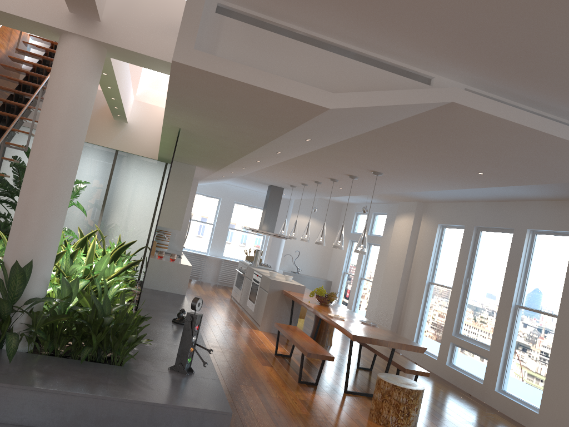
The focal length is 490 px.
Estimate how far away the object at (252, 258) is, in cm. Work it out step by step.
Opposite edges: (245, 259), (262, 261)
Real size ≈ 37.0 cm
Size in pixels = √((262 - 245)² + (261 - 259)²) = 17 px
Depth = focal length × real size / size in pixels = 490 × 37.0 / 17 = 1066.5 cm
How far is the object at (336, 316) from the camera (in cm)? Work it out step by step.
Opposite edges: (328, 313), (344, 318)
Real size ≈ 21.1 cm
Size in pixels = √((344 - 328)² + (318 - 313)²) = 17 px
Depth = focal length × real size / size in pixels = 490 × 21.1 / 17 = 608.2 cm
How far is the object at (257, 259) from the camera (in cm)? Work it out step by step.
Opposite edges: (259, 249), (256, 267)
Real size ≈ 35.7 cm
Size in pixels = √((259 - 256)² + (267 - 249)²) = 18 px
Depth = focal length × real size / size in pixels = 490 × 35.7 / 18 = 971.8 cm
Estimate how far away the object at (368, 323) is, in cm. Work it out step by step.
Opposite edges: (359, 321), (377, 325)
Real size ≈ 23.2 cm
Size in pixels = √((377 - 359)² + (325 - 321)²) = 18 px
Depth = focal length × real size / size in pixels = 490 × 23.2 / 18 = 631.6 cm
